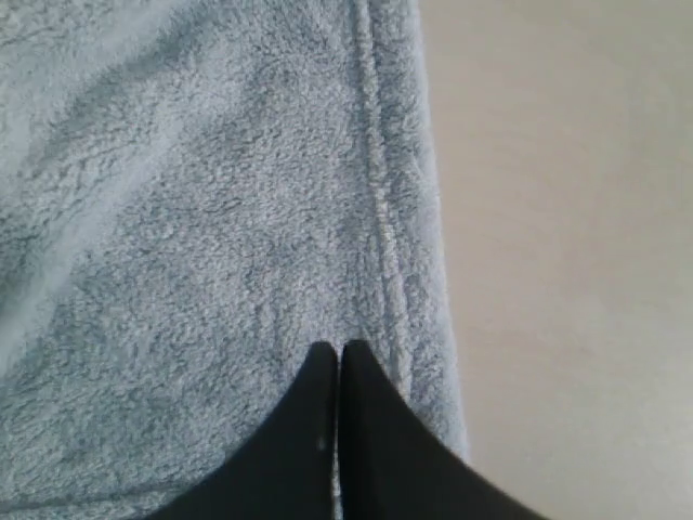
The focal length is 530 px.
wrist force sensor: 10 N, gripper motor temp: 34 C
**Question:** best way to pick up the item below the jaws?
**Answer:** pinch it by an edge and lift

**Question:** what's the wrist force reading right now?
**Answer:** The wrist force sensor reads 10 N.

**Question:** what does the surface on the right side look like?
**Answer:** plain, smooth and beige

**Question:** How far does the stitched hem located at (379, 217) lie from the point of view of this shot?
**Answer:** approximately 0.168 metres

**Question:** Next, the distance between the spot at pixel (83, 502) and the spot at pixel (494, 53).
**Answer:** approximately 0.181 metres

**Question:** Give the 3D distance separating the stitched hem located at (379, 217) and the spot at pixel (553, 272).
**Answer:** approximately 0.064 metres

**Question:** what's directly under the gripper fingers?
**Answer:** a fluffy grey-blue cloth

